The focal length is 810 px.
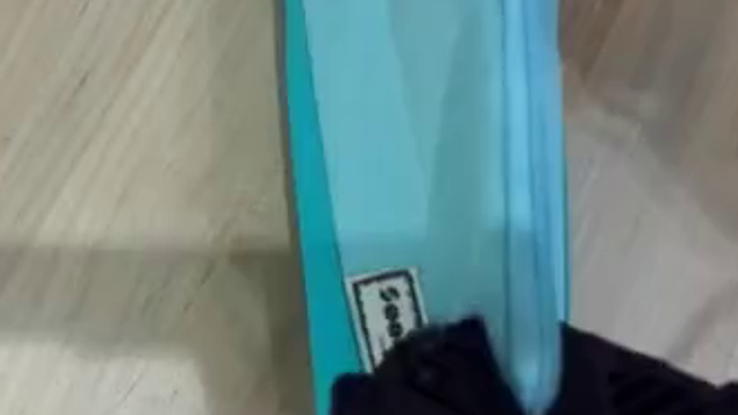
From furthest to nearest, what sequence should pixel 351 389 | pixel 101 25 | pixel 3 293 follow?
pixel 101 25 > pixel 3 293 > pixel 351 389

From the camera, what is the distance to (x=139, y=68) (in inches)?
10.21

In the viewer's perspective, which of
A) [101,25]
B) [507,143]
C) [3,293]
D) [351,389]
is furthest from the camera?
[101,25]

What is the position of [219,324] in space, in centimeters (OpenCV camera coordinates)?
(-4.7, 3.7, 25.0)

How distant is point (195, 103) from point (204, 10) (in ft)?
0.104

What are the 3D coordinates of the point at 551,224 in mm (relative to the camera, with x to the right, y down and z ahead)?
(40, 4, 180)

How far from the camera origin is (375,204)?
0.672 feet

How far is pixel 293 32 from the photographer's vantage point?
0.222m

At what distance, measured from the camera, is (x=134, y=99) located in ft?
0.843

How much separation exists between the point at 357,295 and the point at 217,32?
11.2 centimetres

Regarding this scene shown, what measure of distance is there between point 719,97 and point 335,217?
0.176 metres

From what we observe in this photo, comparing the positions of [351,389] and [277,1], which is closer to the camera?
[351,389]

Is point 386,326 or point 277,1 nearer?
point 386,326

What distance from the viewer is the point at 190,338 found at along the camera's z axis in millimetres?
247

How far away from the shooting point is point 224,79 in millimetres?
266

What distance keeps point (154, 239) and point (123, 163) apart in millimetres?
26

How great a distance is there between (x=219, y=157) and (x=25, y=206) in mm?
61

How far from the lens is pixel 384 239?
203 mm

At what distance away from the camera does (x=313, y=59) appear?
0.217m

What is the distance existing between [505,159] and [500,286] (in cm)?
2.8

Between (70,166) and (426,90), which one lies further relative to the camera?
(70,166)

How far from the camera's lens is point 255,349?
0.824ft

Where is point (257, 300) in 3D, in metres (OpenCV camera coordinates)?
(-0.035, 0.029, 0.254)
